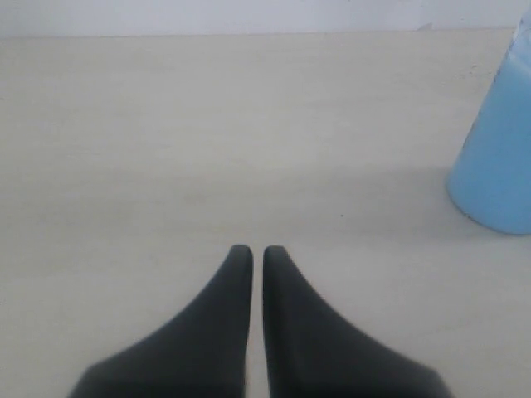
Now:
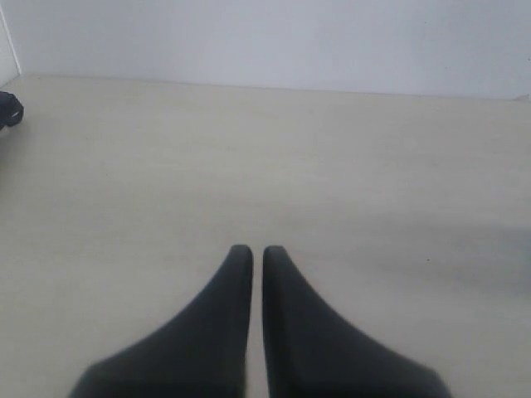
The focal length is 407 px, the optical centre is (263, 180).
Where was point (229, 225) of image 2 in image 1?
[124, 210]
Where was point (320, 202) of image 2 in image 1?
[228, 167]
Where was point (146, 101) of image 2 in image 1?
[11, 66]
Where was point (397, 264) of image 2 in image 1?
[313, 226]
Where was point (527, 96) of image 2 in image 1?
[430, 23]
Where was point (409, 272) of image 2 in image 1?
[325, 233]
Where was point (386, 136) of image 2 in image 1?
[294, 82]
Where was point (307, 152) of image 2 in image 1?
[210, 109]
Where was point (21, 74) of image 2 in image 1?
out of view
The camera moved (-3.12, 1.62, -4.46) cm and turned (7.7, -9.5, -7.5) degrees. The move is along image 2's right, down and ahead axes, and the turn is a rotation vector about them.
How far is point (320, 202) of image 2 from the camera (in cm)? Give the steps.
Same point in image 1: (228, 167)
Lens distortion: small
Without the rotation = (228, 167) rotated by (-7.7, 9.5, 7.5) degrees = (294, 222)
Shift in x = 294 - 320 = -26 px
Pixels from centre = 294 - 263 = 31 px
Depth = (focal length * move right - pixels from centre * move ahead) / shift = (407 * (-3.12) - 31 * (-4.46)) / (-26) = (-1269.84 - (-138.26)) / (-26) = -1131.58 / (-26) = 43.5 cm
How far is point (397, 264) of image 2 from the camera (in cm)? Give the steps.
Same point in image 1: (313, 226)
Lens distortion: small
Without the rotation = (313, 226) rotated by (-7.7, 9.5, 7.5) degrees = (375, 296)
Shift in y = 296 - 264 = 32 px
Pixels from centre = 296 - 180 = 116 px
Depth = (focal length * move down - pixels from centre * move ahead) / shift = (407 * 1.62 - 116 * (-4.46)) / 32 = (659.34 - (-517.36)) / 32 = 1176.7 / 32 = 36.8 cm
